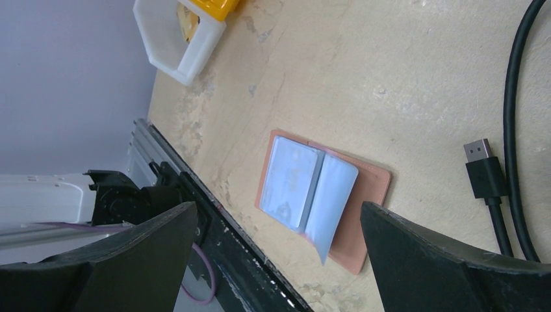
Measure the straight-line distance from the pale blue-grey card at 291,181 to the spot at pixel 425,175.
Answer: From the pale blue-grey card at 291,181 to the spot at pixel 425,175 it is 0.139 metres.
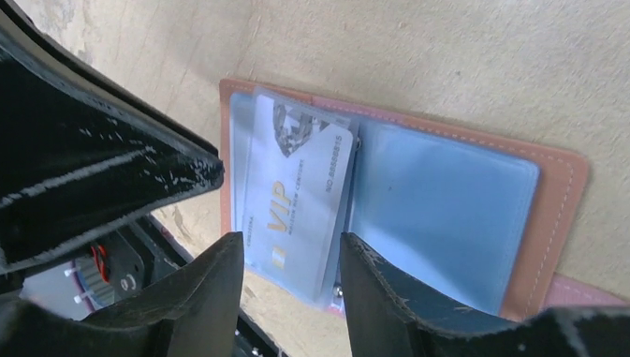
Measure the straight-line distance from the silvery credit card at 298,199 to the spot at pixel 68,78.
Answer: From the silvery credit card at 298,199 to the spot at pixel 68,78 it is 0.102 metres.
